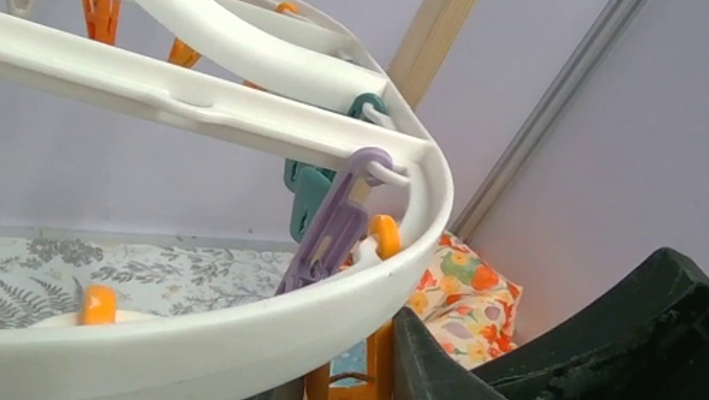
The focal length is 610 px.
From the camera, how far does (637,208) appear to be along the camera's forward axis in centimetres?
77.9

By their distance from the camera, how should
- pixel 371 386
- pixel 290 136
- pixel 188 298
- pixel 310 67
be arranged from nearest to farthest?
1. pixel 371 386
2. pixel 290 136
3. pixel 310 67
4. pixel 188 298

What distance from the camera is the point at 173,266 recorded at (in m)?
0.751

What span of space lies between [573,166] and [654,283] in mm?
738

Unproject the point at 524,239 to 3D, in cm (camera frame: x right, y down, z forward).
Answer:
(26.1, 6.2, 93.3)

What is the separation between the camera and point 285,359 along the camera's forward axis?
95 mm

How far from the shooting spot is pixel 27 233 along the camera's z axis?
27.31 inches

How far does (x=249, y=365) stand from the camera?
0.090 metres

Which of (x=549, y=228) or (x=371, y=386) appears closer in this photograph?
(x=371, y=386)

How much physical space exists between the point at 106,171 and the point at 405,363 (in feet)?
2.210

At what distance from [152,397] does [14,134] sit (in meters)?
0.651

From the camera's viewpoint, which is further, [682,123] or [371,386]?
[682,123]

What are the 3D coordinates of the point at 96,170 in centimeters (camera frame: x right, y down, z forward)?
(-29.5, -3.3, 70.0)

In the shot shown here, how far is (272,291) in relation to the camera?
2.582 feet

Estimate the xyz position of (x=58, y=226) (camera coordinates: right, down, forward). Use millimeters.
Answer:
(-351, 32, 720)

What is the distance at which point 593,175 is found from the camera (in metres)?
0.841

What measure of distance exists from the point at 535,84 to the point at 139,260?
1.919 ft

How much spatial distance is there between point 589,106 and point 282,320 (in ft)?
2.774

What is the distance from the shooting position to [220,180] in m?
0.777

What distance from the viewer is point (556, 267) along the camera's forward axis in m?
0.877

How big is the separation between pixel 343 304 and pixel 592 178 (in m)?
0.806

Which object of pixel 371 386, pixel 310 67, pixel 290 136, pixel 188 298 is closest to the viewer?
pixel 371 386
